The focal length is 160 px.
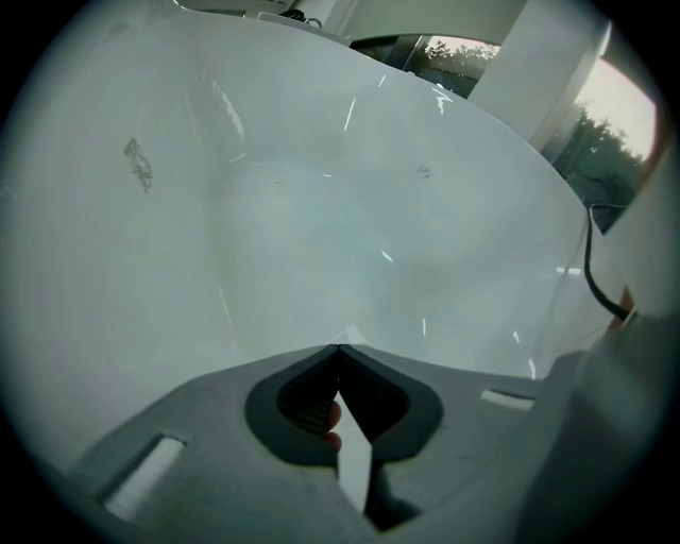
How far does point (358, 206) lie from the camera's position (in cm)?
41.6

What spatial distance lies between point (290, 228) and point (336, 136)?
1.160ft

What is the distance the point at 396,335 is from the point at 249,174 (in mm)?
558

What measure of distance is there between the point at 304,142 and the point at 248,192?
0.815 ft

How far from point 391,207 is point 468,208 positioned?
0.182 meters

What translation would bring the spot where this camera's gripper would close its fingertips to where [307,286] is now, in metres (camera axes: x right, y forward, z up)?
(-0.073, 0.204, 0.022)

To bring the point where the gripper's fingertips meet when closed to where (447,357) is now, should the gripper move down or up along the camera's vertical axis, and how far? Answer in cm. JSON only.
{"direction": "down", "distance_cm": 11.6}

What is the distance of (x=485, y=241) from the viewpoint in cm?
26.5

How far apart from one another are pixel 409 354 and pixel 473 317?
14.8 cm

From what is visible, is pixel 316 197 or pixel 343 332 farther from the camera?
pixel 316 197

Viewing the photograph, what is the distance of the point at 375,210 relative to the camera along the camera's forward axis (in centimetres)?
40.2

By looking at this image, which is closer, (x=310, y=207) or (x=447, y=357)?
(x=447, y=357)

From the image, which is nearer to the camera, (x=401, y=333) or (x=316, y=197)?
(x=401, y=333)

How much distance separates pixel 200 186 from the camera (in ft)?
0.970

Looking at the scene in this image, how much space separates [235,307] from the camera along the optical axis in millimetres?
262

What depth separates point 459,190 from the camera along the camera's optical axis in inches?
11.52

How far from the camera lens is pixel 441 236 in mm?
320

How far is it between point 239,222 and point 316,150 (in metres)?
0.325

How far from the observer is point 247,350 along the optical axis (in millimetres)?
239

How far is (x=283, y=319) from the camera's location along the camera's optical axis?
277mm

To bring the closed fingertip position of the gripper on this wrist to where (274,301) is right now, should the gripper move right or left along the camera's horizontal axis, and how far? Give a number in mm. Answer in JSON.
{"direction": "left", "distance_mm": 132}

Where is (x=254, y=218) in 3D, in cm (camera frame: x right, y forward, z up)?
(-20.9, 35.3, 12.8)

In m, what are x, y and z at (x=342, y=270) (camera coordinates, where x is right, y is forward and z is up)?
(0.005, 0.346, 0.000)

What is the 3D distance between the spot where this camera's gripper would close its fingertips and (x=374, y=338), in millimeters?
208

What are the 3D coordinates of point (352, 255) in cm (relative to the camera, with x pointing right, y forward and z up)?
(2.7, 36.6, 3.5)
